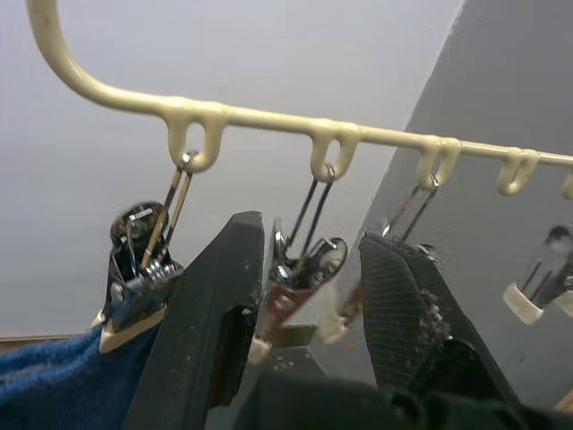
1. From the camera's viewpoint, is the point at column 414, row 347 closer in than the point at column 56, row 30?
yep
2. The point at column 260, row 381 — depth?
4.8 centimetres
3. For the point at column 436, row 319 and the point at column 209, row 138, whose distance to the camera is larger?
the point at column 209, row 138
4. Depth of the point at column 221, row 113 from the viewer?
11.7 centimetres
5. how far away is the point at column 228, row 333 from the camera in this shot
6.5 centimetres
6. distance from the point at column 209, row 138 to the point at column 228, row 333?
7.1 centimetres
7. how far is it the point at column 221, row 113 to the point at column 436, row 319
8.9 centimetres
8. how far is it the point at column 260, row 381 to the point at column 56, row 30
11.3 centimetres
